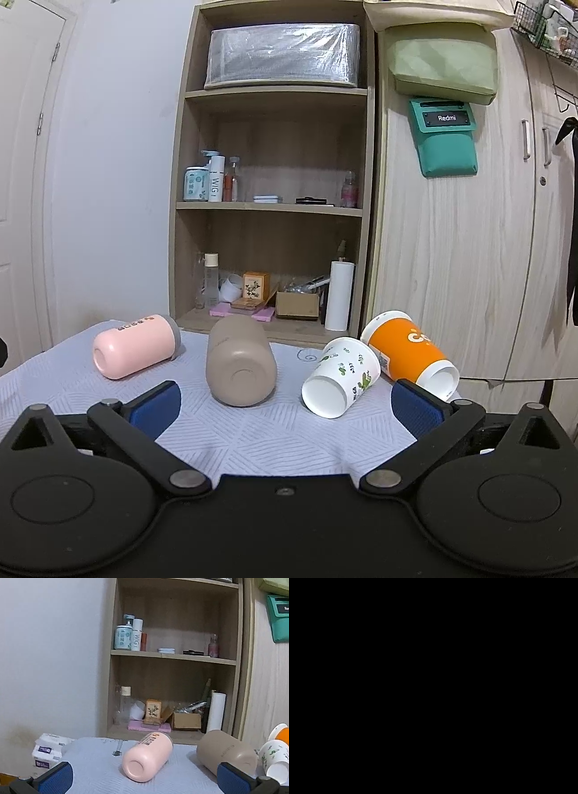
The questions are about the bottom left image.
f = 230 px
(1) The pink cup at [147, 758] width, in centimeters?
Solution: 6 cm.
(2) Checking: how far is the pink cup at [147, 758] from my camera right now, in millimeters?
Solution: 341 mm.
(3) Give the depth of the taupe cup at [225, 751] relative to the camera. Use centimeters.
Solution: 35 cm.
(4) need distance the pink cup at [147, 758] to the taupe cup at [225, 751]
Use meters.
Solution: 0.13 m.
